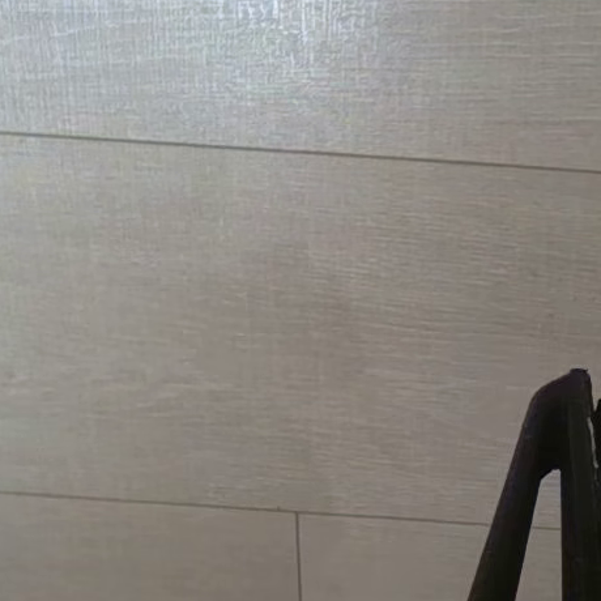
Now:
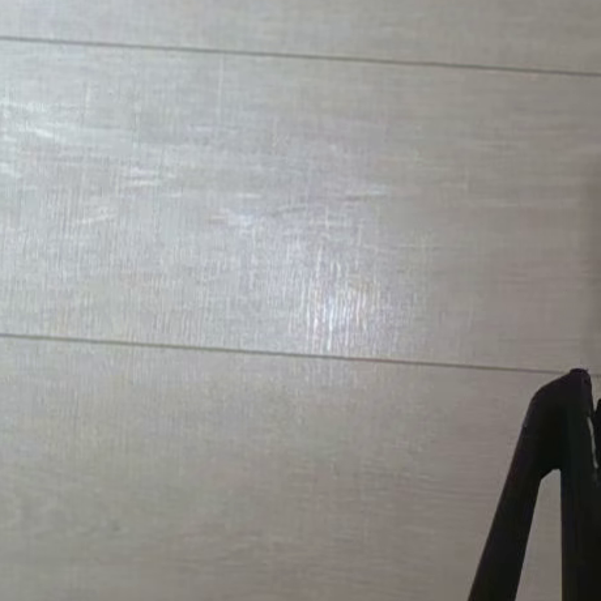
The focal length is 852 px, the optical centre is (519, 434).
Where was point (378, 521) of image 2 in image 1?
[335, 365]
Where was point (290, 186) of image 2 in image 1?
out of view
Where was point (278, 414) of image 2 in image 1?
[192, 229]
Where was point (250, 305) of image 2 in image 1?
[130, 71]
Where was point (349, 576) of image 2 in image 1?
[306, 430]
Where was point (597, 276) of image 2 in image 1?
out of view
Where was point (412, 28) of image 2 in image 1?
out of view
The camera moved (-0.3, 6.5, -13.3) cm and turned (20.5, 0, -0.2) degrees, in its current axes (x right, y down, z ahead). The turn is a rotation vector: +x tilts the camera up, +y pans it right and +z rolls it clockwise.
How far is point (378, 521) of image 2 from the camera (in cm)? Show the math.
Same point in image 1: (335, 365)
Lens distortion: small
Corrected for the turn = (335, 365) rotated by (-20.5, 0, 0.2) degrees = (328, 676)
Disparity in y = 676 - 521 = 155 px
Pixels from centre = 676 - 434 = 242 px
Depth = (focal length * move down - pixels from centre * move ahead) / disparity = (852 * 6.5 - 242 * (-13.3)) / 155 = (5538 - (-3218.6)) / 155 = 8756.6 / 155 = 56.5 cm
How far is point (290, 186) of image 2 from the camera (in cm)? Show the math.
Same point in image 1: out of view, so can't triangulate
Estimated depth ~ 56.2 cm
